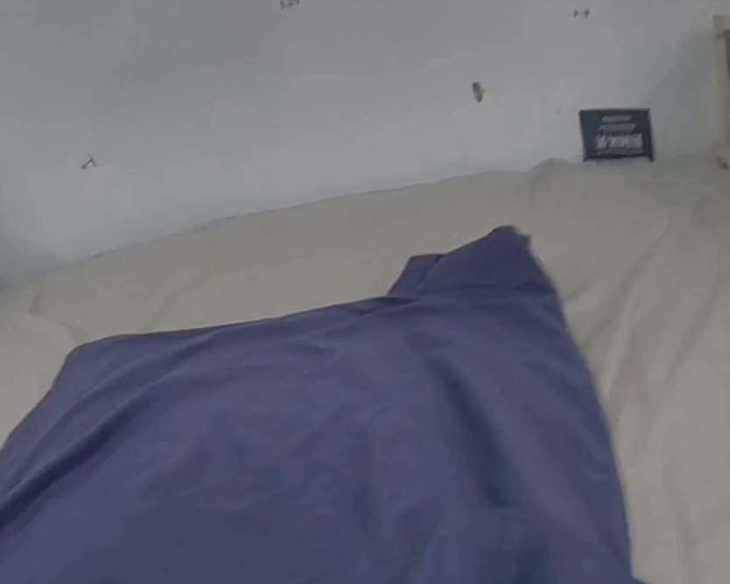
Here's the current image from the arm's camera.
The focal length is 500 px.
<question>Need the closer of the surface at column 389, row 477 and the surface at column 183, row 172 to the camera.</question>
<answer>the surface at column 389, row 477</answer>
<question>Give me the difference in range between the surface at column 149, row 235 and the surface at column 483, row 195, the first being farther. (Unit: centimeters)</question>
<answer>~37.9 centimeters</answer>
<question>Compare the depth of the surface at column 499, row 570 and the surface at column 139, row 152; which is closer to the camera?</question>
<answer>the surface at column 499, row 570</answer>
